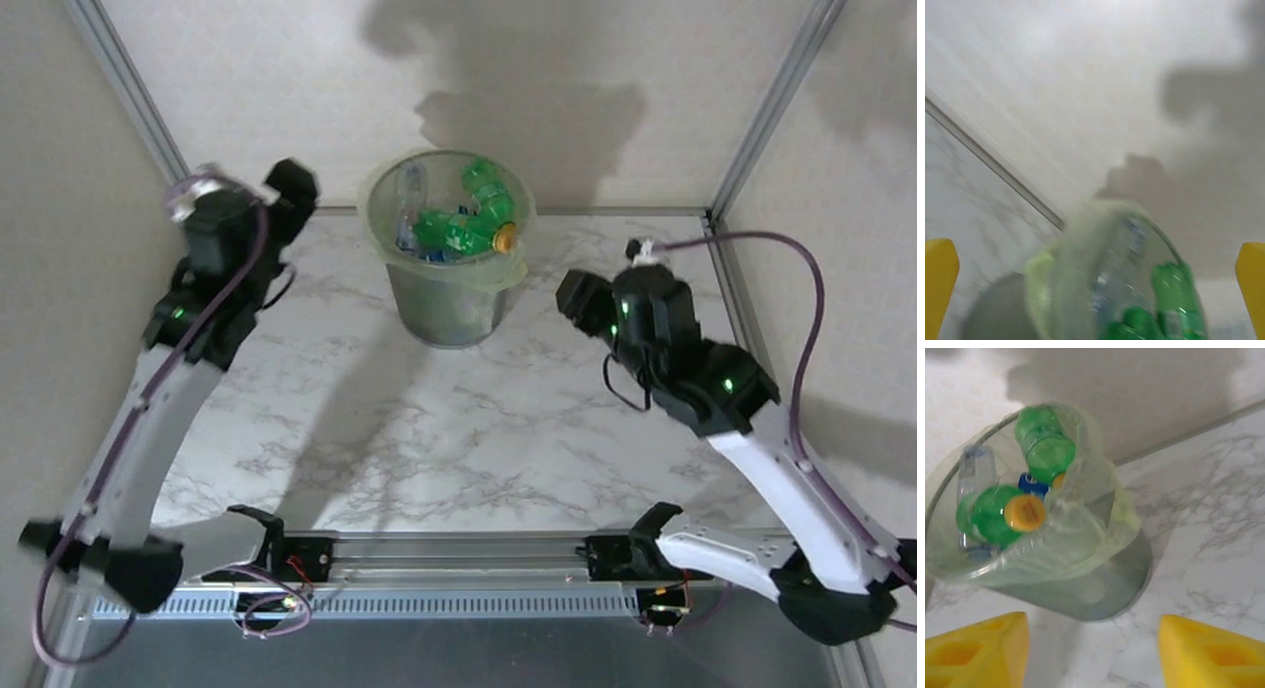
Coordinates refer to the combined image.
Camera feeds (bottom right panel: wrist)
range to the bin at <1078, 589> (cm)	36.2
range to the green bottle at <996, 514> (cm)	28.9
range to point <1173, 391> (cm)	55.5
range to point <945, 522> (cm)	40.2
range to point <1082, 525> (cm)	28.3
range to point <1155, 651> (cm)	41.6
